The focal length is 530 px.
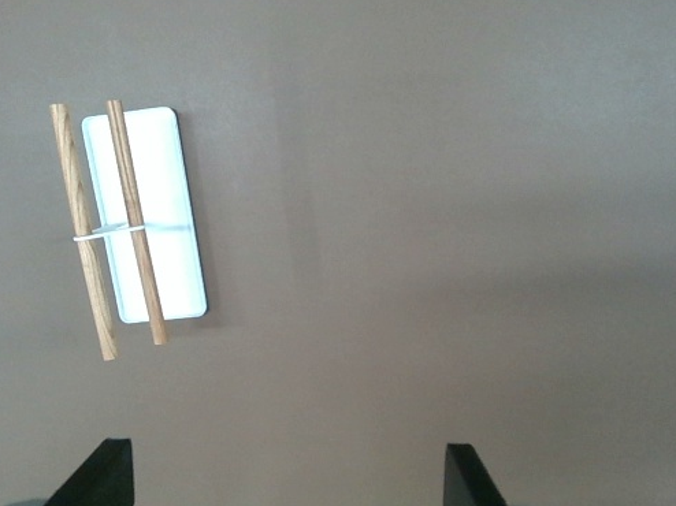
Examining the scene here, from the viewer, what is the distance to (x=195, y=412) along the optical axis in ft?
2.146

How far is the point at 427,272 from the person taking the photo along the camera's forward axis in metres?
0.617

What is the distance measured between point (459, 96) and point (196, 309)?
15.06 inches

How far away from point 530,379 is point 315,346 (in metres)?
0.262

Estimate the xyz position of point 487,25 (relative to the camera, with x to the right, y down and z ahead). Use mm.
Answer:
(157, -239, 568)

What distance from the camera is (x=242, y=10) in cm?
56.9

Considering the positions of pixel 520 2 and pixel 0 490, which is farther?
pixel 0 490

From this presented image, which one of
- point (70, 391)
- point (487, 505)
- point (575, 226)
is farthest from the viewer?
point (70, 391)

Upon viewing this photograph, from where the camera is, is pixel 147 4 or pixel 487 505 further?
pixel 147 4

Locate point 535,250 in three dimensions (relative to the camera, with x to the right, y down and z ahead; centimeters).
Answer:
(22.5, -0.2, 61.0)

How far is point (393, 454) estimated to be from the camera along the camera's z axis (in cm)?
65.9

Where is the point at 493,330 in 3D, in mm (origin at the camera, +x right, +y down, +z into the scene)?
(183, 92, 628)

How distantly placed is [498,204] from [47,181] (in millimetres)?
517

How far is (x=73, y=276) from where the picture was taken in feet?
2.048

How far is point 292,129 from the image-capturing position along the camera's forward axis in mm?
590

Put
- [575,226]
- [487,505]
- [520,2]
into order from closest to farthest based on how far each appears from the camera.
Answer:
[487,505]
[520,2]
[575,226]

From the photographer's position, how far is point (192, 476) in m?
0.670

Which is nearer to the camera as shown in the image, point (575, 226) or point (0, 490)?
point (575, 226)

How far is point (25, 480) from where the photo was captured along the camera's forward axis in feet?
2.218

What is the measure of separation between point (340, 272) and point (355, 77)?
21.7 centimetres

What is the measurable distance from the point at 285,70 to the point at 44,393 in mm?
496

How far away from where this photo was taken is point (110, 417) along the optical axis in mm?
657

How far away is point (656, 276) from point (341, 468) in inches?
17.31
